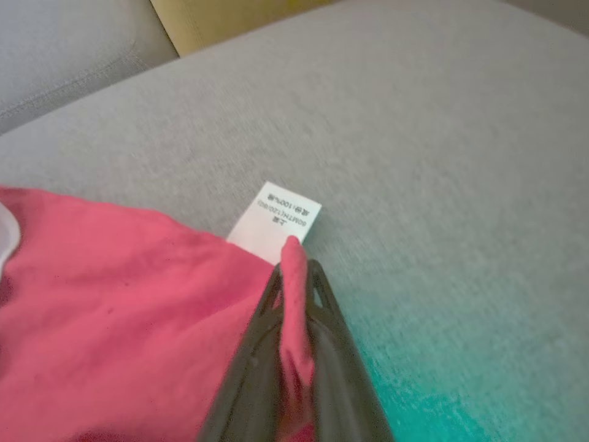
[INFO] camera-to-point at (38, 72) distance: 0.378 meters
[INFO] deeper object, the point at (96, 74) vs the point at (7, 21): The point at (7, 21)
[INFO] viewer distance to the point at (37, 33): 0.418 meters
[INFO] camera proximity the point at (42, 97) vs the point at (27, 23): The point at (42, 97)
[INFO] distance camera to the point at (78, 21): 0.426 meters
